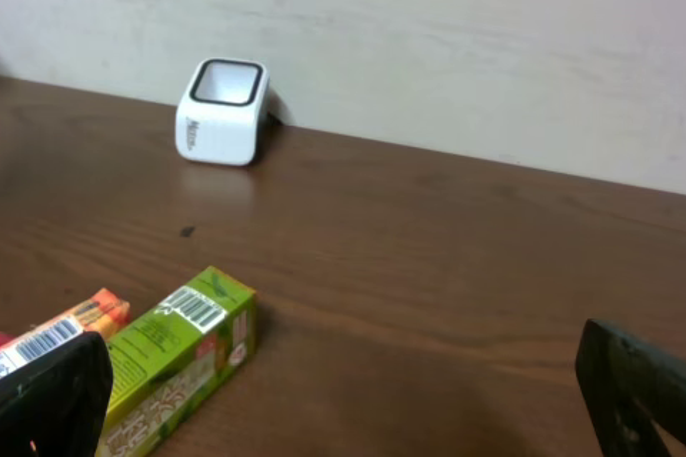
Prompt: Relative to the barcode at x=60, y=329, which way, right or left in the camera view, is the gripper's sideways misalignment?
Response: right

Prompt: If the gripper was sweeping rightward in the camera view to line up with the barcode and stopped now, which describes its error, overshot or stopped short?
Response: overshot

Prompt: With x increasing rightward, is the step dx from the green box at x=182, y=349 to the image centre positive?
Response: yes

